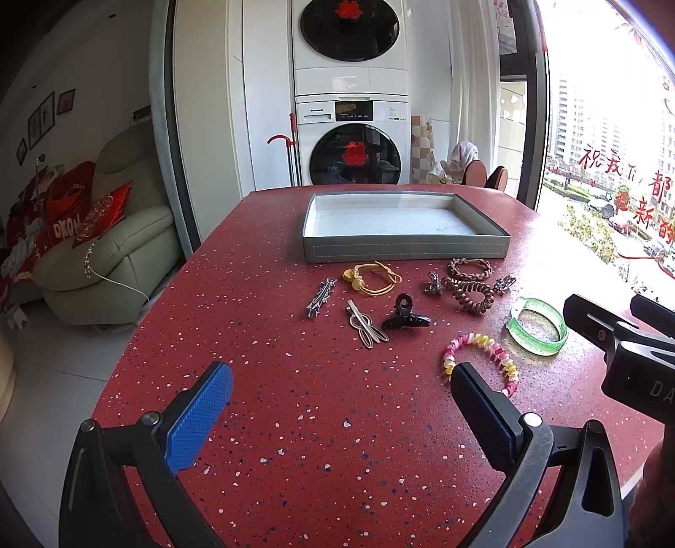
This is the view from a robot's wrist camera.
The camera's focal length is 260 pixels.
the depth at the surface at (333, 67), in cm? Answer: 94.8 cm
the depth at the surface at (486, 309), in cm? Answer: 24.3 cm
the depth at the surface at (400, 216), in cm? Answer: 44.2 cm
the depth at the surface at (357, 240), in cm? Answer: 30.6 cm
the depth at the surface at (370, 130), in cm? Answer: 116.8 cm
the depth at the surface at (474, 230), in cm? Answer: 39.4 cm
